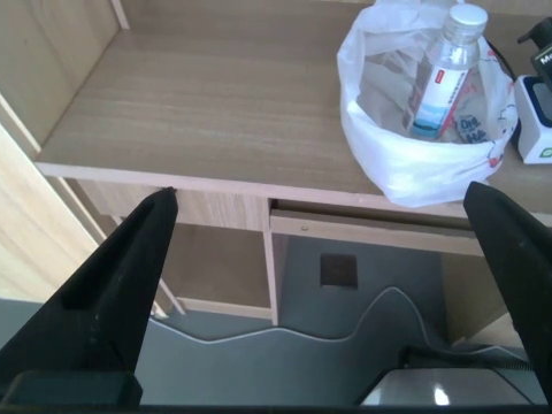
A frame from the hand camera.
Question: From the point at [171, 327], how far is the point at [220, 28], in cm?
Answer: 76.2

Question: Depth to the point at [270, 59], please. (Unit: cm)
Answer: 61.7

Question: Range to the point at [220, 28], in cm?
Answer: 66.8

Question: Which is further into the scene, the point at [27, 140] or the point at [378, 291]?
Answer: point at [378, 291]

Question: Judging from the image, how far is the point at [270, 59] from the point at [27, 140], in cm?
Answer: 36.8

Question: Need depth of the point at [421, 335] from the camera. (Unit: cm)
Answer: 101.4

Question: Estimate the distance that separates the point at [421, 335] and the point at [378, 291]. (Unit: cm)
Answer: 16.0

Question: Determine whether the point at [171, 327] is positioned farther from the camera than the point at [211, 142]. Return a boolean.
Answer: true

